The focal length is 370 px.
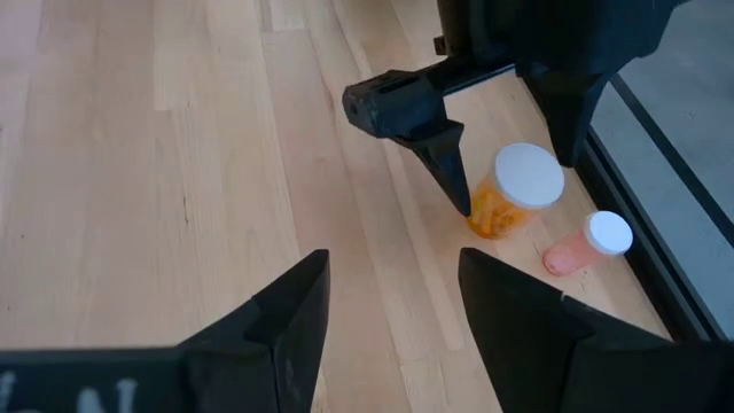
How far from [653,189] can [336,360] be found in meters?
1.556

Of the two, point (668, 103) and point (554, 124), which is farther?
point (668, 103)

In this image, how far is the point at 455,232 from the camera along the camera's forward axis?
0.280 m

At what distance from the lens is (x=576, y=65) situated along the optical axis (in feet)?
0.508

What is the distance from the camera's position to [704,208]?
133.4 centimetres

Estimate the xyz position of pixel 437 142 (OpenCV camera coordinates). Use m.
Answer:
(0.036, -0.033, 0.194)

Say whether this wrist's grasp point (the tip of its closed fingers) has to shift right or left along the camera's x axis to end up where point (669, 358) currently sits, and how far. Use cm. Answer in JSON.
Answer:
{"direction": "right", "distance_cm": 2.5}

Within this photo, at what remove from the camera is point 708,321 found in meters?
0.244

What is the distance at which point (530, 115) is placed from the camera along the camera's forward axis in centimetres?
34.1

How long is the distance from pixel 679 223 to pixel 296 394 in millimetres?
1656

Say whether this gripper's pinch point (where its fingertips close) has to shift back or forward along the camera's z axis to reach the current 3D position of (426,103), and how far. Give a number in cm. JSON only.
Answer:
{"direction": "forward", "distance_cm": 7.1}

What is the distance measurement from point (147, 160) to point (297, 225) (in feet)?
0.422

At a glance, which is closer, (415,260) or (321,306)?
(321,306)

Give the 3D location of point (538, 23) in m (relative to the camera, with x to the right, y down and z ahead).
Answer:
(0.074, -0.080, 0.161)

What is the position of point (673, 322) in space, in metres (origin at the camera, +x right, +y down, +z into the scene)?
(0.212, 0.081, 0.255)

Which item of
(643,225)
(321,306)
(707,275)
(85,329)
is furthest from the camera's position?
(707,275)

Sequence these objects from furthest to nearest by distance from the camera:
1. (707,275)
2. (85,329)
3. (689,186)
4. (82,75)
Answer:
(689,186) → (707,275) → (82,75) → (85,329)

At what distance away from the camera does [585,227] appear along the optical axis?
0.227 meters

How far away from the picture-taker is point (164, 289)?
242 mm

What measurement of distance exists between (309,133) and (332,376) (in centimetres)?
18.6

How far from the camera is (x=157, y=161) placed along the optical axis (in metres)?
0.284

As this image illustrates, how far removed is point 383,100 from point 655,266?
0.237 meters

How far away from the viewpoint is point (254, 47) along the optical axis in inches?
13.67

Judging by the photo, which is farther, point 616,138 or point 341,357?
point 616,138

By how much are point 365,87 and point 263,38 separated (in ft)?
0.719

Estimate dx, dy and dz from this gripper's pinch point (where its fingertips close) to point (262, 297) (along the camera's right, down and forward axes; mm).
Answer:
(-31, 0, -36)

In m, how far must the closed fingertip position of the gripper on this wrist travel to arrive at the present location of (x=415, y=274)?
0.158
